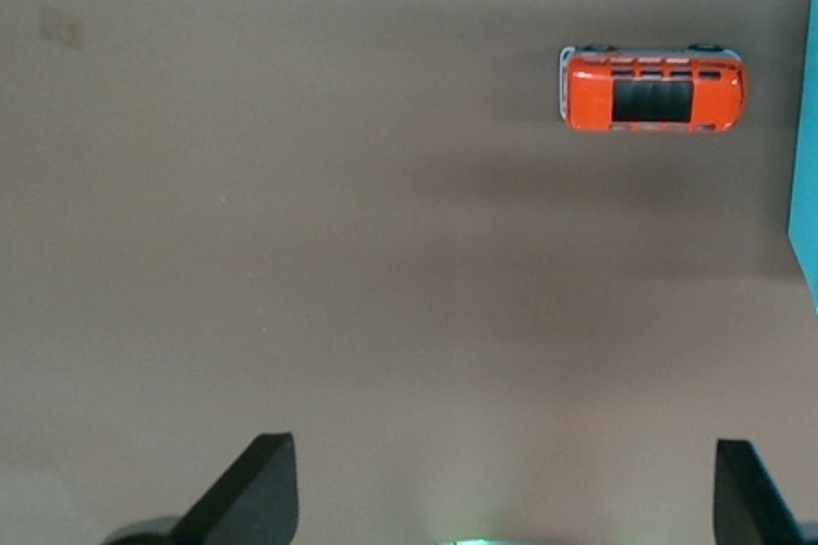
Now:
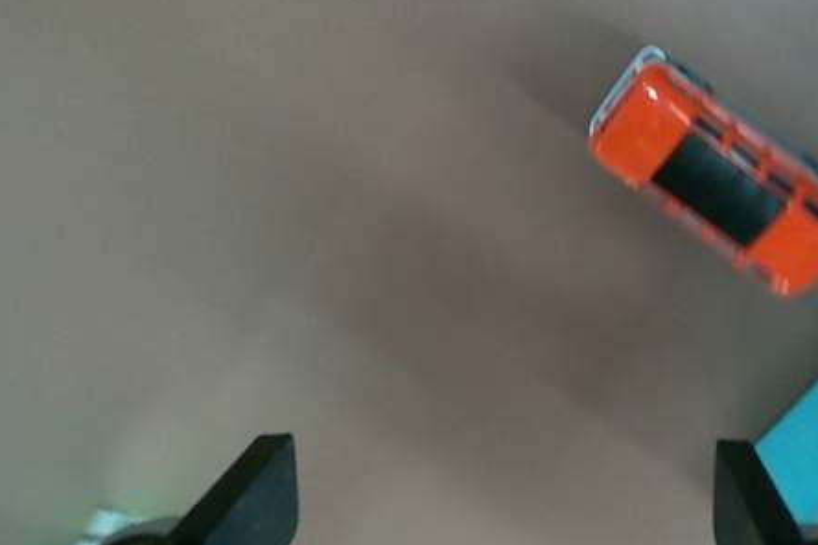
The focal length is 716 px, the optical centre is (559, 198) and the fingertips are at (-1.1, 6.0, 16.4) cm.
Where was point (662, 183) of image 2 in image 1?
[619, 119]
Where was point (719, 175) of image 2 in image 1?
[644, 93]
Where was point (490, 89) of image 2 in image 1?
[492, 132]
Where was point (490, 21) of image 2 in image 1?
[467, 95]
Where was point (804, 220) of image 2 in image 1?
[707, 83]
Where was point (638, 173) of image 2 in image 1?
[604, 122]
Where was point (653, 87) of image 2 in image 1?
[580, 71]
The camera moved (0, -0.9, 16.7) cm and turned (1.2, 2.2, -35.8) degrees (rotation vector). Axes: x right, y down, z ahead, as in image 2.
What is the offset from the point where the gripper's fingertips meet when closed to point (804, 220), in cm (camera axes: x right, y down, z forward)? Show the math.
Match in image 1: (707, 83)
Lens distortion: small
With the camera's turn undone = (707, 83) rotated by (-1.2, -2.2, 35.8) degrees = (714, 197)
Disparity in x = 714 - 804 = -90 px
Pixels from centre = 714 - 559 = 155 px
Depth = (focal length · move right - pixels from centre · move ahead) / disparity = (716 · 0 - 155 · 16.7) / (-90) = (0 - 2588.5) / (-90) = -2588.5 / (-90) = 28.8 cm
Right of the camera = (x - centre x) · depth / focal length = (804 - 559) · 28.8 / 716 = 9.9 cm
Down from the camera = (y - centre y) · depth / focal length = (220 - 198) · 28.8 / 716 = 0.9 cm
From the fingertips = (right, down, depth) - fingertips = (9.9, 0.9, 28.8) - (-1.1, 6.0, 16.4) = (11.0, -5.1, 12.4) cm
Between the fingers? no
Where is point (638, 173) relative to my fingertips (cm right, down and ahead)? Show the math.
Match in image 1: (604, 122)
Lens distortion: small
With the camera's turn undone = (604, 122) rotated by (-1.2, -2.2, 35.8) degrees = (609, 169)
Disparity in x = 609 - 638 = -29 px
Pixels from centre = 609 - 559 = 50 px
Depth = (focal length · move right - pixels from centre · move ahead) / disparity = (716 · 0 - 50 · 16.7) / (-29) = (0 - 835) / (-29) = -835 / (-29) = 28.8 cm
Right of the camera = (x - centre x) · depth / focal length = (638 - 559) · 28.8 / 716 = 3.2 cm
Down from the camera = (y - centre y) · depth / focal length = (173 - 198) · 28.8 / 716 = -1.0 cm
From the fingertips = (right, down, depth) - fingertips = (3.2, -1.0, 28.8) - (-1.1, 6.0, 16.4) = (4.3, -7.0, 12.4) cm
Between the fingers? no
